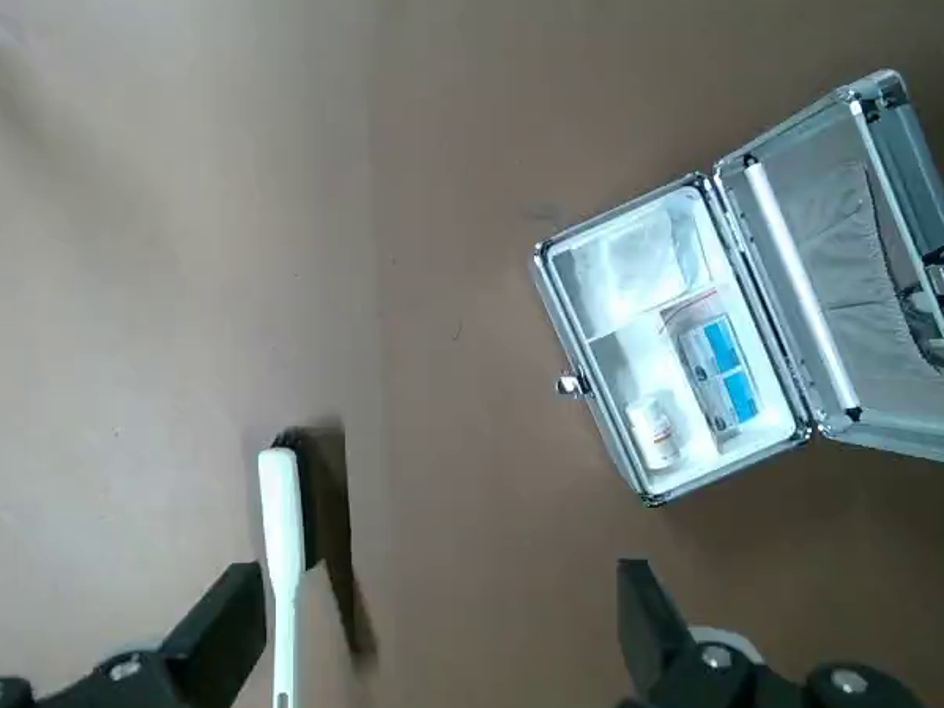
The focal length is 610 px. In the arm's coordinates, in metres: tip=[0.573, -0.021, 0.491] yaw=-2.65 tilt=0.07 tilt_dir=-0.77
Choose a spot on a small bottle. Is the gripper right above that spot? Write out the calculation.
Small bottle: at (651, 421)
Going straight down, the gripper lands at: (483, 382)
Offset right in the image: about 0.147 m
Offset up in the image: about -0.026 m
Image right, in the arm's axes = (cos(yaw), sin(yaw)) = (cos(-2.65), sin(-2.65)) = (-0.882, -0.472)
Image up, in the arm's axes = (-sin(yaw), cos(yaw)) = (0.472, -0.882)
Move = offset right * image right + offset up * image up = 0.147 * (-0.882, -0.472) + (-0.026) * (0.472, -0.882) = (-0.142, -0.046) m
New position = tip + move = (0.573, -0.021) + (-0.142, -0.046) = (0.431, -0.067) m
Distance to move = sqrt((-0.142)^2 + (-0.046)^2) = 0.149 m
Lined up (within 0.02 m)? 0.149 >= 0.02, so no
